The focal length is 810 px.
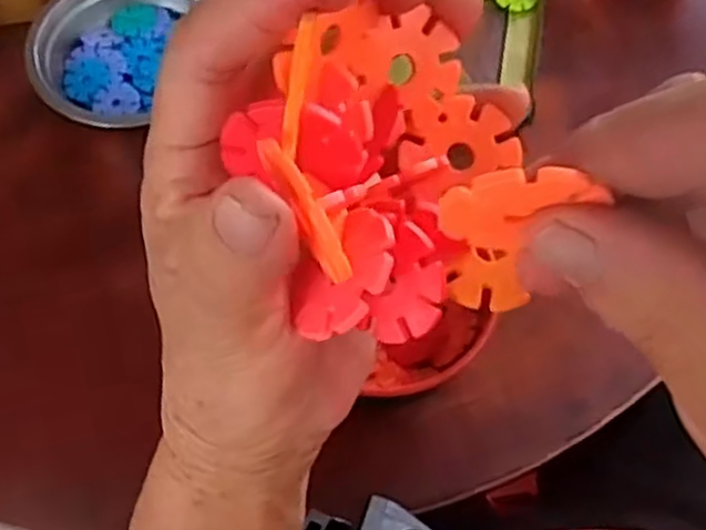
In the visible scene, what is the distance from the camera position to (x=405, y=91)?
0.210m

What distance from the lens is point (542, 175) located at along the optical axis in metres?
0.150

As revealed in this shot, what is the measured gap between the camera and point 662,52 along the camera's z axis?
1.947ft

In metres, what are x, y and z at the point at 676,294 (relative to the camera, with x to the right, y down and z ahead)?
(0.058, 0.005, 0.153)

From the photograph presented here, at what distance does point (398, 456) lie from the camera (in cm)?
44.9

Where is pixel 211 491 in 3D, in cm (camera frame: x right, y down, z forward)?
(-4.0, 6.2, 21.8)

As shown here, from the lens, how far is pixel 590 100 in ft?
1.870

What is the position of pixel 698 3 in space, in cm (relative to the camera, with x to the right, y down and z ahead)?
(24.9, -19.0, 62.5)

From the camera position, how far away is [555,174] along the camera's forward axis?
0.491 ft

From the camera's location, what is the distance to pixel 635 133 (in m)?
0.145

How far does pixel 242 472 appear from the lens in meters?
0.217

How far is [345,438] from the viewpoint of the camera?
45.3cm
